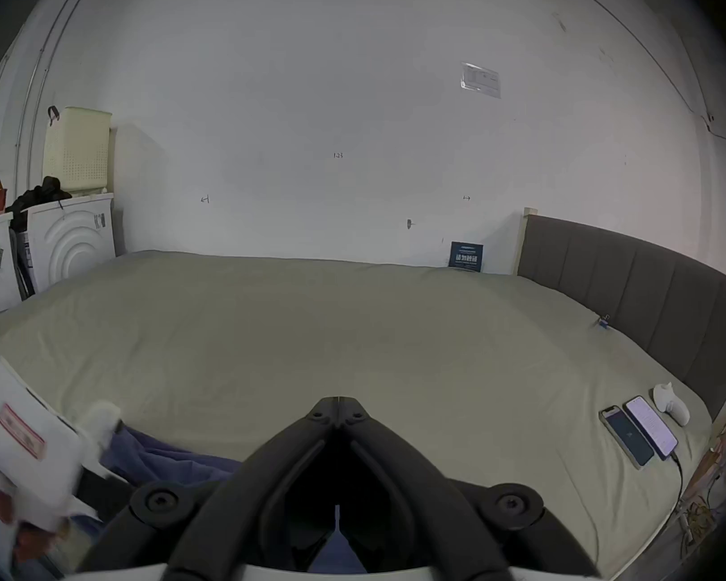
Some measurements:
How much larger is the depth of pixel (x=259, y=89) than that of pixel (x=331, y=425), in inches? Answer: Around 30.9 in
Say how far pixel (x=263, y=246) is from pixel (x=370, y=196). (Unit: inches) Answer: Around 21.5 in
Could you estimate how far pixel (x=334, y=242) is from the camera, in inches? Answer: Around 44.8 in
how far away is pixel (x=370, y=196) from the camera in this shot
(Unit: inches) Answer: Around 42.5 in
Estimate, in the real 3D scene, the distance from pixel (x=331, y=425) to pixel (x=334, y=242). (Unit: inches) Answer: Around 43.1 in
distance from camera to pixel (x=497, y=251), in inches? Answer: Around 46.9 in
